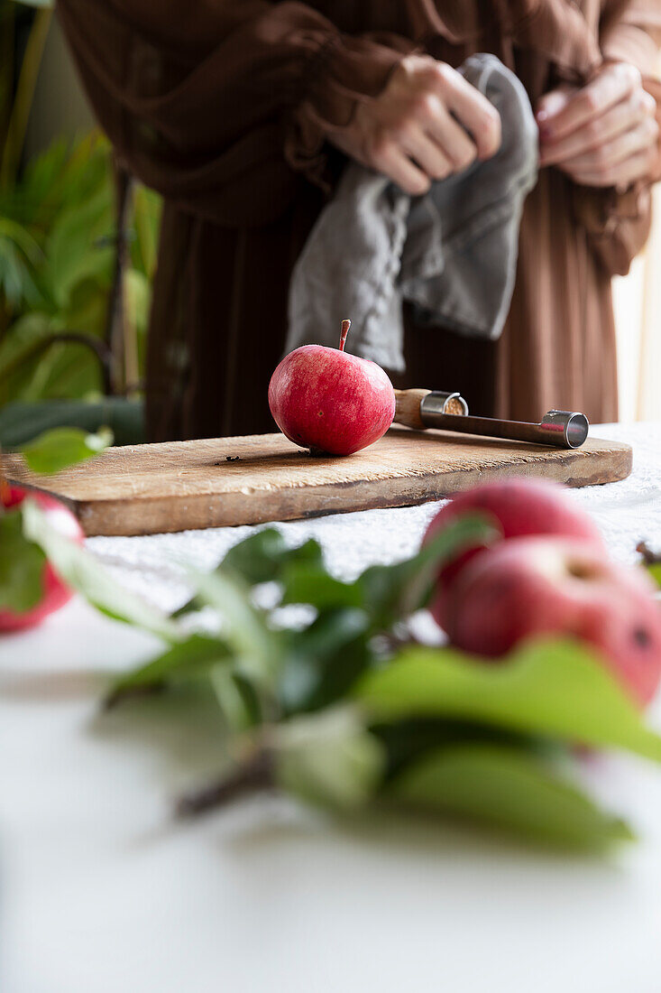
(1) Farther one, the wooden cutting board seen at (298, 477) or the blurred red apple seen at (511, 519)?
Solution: wooden cutting board
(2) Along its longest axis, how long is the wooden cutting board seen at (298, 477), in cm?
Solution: 32.1
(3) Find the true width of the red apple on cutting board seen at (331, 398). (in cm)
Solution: 7.1
